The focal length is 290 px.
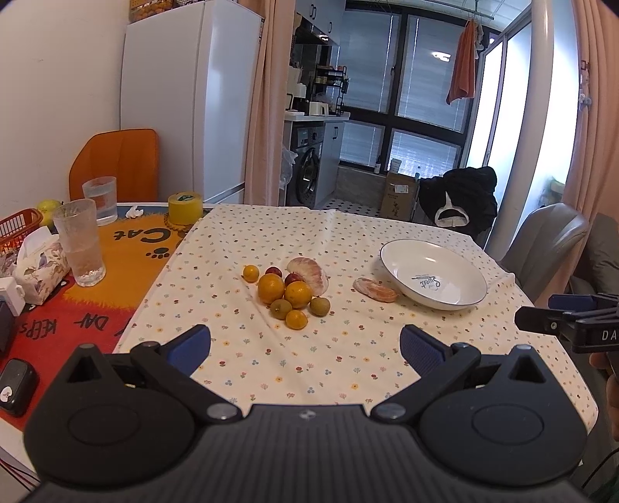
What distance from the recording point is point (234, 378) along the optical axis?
283 millimetres

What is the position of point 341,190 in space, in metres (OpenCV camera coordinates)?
(0.363, -0.727, 3.026)

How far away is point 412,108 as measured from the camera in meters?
2.478

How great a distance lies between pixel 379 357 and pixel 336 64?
122.82 inches

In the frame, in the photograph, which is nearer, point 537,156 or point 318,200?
point 537,156

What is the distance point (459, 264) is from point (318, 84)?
274.9 cm

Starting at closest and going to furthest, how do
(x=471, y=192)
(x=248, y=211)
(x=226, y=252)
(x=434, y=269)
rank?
(x=226, y=252) → (x=434, y=269) → (x=248, y=211) → (x=471, y=192)

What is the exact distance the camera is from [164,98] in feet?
3.006

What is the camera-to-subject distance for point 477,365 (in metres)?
0.078

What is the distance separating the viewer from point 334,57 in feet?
8.236

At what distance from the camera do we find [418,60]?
2.214 m

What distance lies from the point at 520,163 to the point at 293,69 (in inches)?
56.91

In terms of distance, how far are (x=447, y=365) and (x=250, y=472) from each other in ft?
0.219

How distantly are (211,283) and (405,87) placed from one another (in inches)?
113.33

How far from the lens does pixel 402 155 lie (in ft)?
9.068

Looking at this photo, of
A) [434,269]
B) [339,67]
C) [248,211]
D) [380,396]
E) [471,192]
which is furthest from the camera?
[339,67]

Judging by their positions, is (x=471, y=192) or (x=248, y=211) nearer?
(x=248, y=211)

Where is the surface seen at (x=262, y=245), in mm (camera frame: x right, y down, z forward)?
(-84, -25, 536)

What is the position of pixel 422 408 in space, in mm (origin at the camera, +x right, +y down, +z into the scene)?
(27, 35, 58)

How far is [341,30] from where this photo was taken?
2.319 metres

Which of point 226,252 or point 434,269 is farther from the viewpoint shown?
point 434,269

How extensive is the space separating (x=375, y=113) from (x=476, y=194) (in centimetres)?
183.2

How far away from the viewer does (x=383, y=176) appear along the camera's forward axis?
275.9 cm
